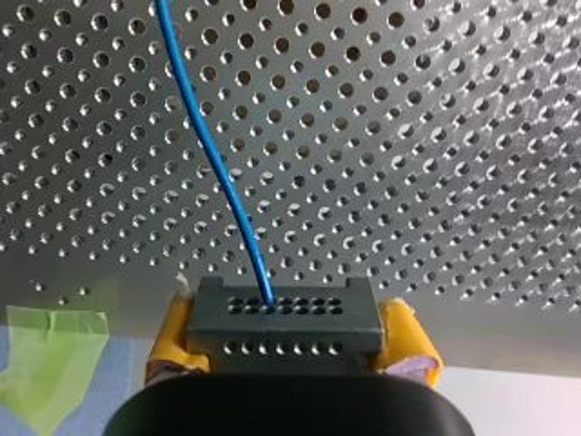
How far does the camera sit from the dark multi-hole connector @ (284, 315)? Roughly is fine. It's 12 cm away.
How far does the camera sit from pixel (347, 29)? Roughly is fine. It's 31 cm away.
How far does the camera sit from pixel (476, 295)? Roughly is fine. It's 39 cm away.
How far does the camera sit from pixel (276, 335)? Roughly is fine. It's 12 cm away.
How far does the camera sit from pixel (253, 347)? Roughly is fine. It's 12 cm away.
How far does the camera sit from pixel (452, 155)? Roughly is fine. It's 34 cm away.
